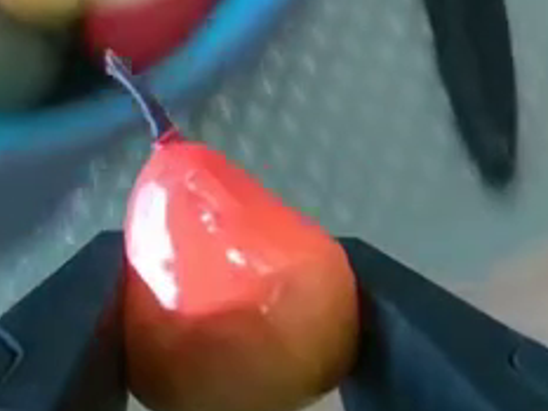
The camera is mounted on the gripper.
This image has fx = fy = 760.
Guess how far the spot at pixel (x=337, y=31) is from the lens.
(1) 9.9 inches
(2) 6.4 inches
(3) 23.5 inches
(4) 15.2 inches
1
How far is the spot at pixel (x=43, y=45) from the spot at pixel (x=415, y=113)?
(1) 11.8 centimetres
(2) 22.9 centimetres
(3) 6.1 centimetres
1
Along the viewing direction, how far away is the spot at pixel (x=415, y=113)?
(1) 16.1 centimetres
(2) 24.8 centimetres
2
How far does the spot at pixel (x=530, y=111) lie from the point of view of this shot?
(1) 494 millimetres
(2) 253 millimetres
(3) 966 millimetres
2
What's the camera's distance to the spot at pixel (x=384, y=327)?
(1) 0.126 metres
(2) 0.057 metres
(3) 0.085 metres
3
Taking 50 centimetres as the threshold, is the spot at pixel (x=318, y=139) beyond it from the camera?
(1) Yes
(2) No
2
